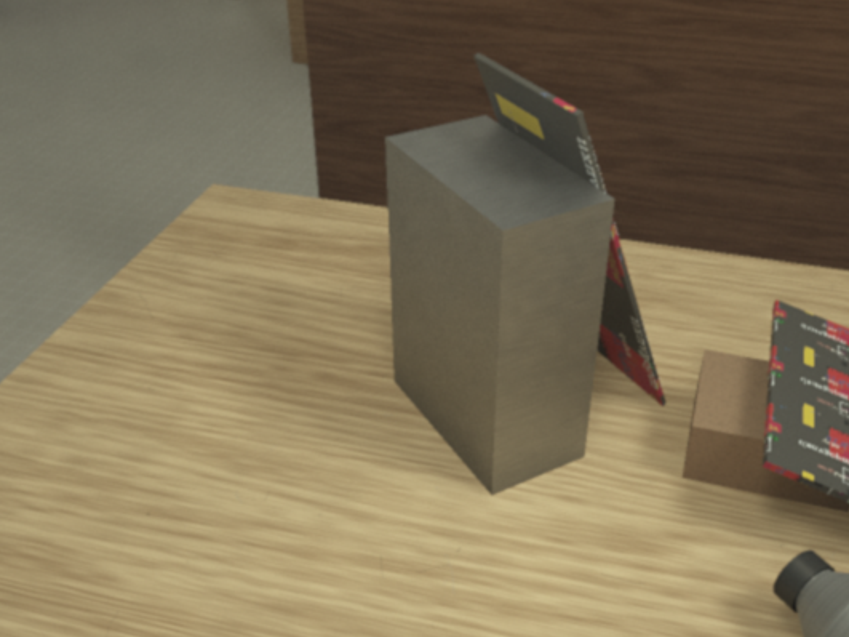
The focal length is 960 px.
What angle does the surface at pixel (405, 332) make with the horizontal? 90 degrees
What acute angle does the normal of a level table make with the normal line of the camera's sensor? 56 degrees
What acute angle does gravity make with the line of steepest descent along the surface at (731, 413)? 90 degrees
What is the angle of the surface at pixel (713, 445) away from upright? 0 degrees
